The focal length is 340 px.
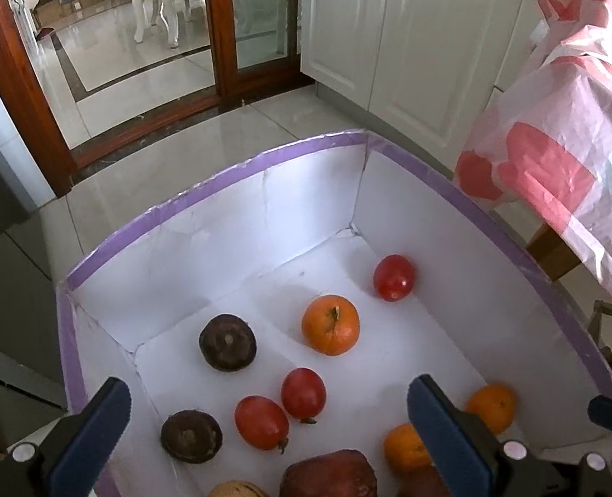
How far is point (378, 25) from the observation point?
861mm

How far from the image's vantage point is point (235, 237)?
0.246 meters

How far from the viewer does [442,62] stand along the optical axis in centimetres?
77.0

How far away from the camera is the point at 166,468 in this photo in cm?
17.5

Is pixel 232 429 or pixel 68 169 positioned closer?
pixel 232 429

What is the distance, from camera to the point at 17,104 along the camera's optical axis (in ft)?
2.287

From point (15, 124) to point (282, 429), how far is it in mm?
1172

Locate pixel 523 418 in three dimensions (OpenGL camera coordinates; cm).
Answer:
(19.2, -13.6, -21.7)

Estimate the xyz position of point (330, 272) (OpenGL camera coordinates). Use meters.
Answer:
(0.022, -0.021, -0.301)

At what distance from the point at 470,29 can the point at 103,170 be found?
1.253 meters

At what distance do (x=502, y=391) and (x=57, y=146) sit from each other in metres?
1.331

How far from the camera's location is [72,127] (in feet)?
4.058

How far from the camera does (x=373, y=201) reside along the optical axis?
28.7 centimetres

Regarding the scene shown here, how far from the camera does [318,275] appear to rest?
0.298 meters

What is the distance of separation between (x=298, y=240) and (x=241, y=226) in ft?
0.219

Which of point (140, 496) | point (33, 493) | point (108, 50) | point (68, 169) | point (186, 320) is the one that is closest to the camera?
point (33, 493)

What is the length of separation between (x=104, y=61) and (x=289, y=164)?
7.569 ft

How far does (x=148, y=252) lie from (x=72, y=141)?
4.651 feet

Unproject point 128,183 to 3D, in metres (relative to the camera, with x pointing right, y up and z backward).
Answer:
(-0.598, 0.237, -1.029)

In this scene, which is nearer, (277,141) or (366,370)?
(366,370)

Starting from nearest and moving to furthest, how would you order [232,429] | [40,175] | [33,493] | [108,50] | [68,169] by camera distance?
[33,493], [232,429], [40,175], [68,169], [108,50]

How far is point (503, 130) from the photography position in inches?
6.36

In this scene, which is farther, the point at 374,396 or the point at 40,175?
the point at 40,175
